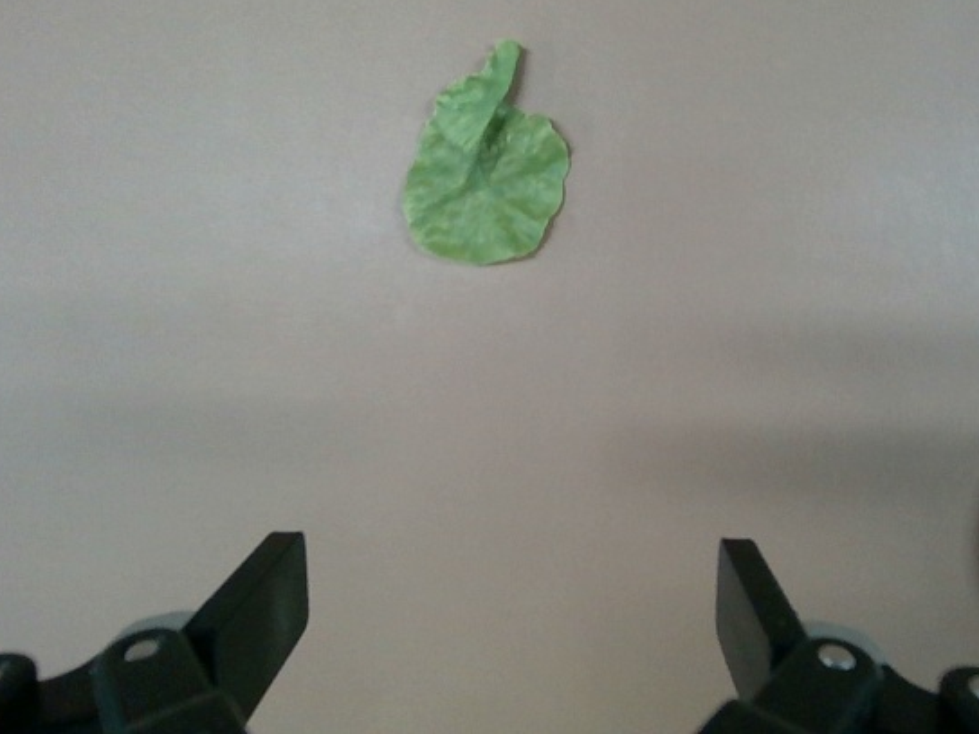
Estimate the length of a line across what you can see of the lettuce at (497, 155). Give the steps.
Actual size ≈ 10.0 cm
Endpoints: (424, 130), (565, 180)
Size in the image = √((565 - 424)² + (180 - 130)²) = 150 px
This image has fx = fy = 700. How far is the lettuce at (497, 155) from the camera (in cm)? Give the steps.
Depth = focal length · actual size / size in the image = 700 · 10.0 / 150 = 46.7 cm
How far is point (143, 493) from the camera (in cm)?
50.1
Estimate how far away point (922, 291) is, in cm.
45.3
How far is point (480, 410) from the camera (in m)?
0.48
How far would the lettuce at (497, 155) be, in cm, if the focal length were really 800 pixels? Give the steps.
Depth = focal length · actual size / size in the image = 800 · 10.0 / 150 = 53.3 cm
